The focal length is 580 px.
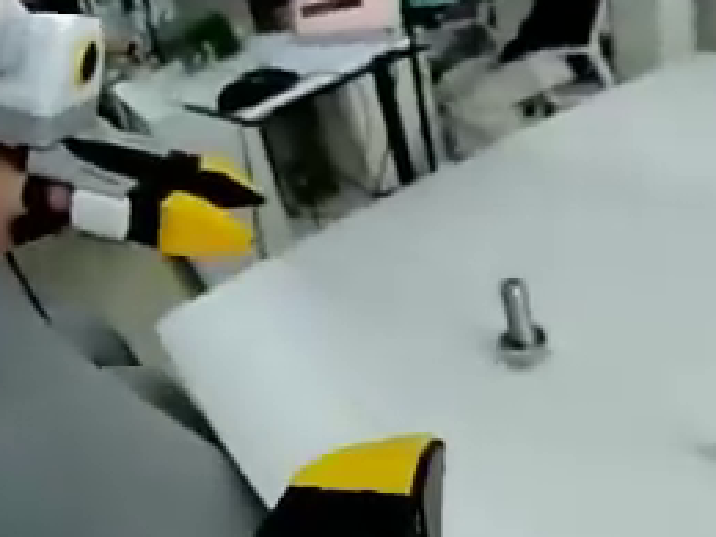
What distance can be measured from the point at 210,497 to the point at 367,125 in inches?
85.07

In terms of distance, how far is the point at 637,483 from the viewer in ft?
0.974

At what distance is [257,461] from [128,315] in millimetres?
2333

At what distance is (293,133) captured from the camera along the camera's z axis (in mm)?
2487

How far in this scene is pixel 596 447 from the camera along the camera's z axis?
0.332 meters

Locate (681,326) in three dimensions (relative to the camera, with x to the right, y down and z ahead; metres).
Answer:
(0.241, 0.050, 0.393)

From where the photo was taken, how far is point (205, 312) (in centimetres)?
63.7

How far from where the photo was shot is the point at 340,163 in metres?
2.625

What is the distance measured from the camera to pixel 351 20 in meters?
0.861

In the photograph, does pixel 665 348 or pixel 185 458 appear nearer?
pixel 665 348

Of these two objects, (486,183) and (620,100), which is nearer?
(486,183)

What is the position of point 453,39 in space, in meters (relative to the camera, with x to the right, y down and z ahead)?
(0.439, -1.149, 2.763)

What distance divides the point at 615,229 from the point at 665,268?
0.304 feet

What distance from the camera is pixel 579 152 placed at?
741 millimetres

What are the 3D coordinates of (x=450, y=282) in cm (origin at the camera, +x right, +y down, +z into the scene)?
(8.8, 1.3, 55.1)

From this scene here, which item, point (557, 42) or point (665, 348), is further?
point (557, 42)

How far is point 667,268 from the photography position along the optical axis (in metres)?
0.461

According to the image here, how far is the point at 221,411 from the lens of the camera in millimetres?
482

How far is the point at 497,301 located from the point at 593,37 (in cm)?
228.2

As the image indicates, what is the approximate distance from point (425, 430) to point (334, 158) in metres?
2.309

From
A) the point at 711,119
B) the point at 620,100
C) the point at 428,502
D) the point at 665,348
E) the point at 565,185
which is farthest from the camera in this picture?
the point at 620,100

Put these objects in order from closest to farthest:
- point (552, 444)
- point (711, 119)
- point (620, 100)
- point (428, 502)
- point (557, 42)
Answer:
point (428, 502) < point (552, 444) < point (711, 119) < point (620, 100) < point (557, 42)

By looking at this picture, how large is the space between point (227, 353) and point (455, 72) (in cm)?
250.9
